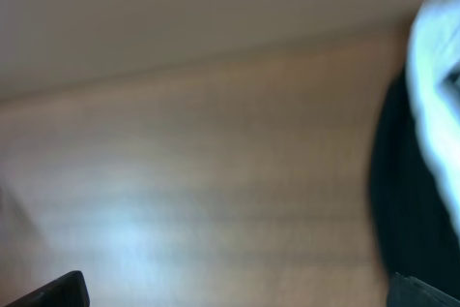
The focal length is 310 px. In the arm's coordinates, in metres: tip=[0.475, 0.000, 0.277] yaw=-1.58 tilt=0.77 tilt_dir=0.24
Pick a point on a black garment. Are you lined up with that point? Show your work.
Black garment: at (416, 233)
Going straight down, the gripper lands at: (302, 277)
Gap right in the picture ≈ 0.120 m
Gap up in the picture ≈ 0.043 m
Picture right, in the arm's axes = (cos(yaw), sin(yaw)) = (cos(-1.58), sin(-1.58)) = (-0.009, -1.000)
Picture up, in the arm's axes = (-sin(yaw), cos(yaw)) = (1.000, -0.009)
Move = gap right * picture right + gap up * picture up = 0.120 * (-0.009, -1.000) + 0.043 * (1.000, -0.009) = (0.042, -0.120) m
New position = tip + move = (0.475, 0.000) + (0.042, -0.120) = (0.517, -0.120) m
Length of the move = sqrt(0.042^2 + (-0.120)^2) = 0.127 m
Lined up (within 0.02 m)? 0.127 >= 0.02, so no
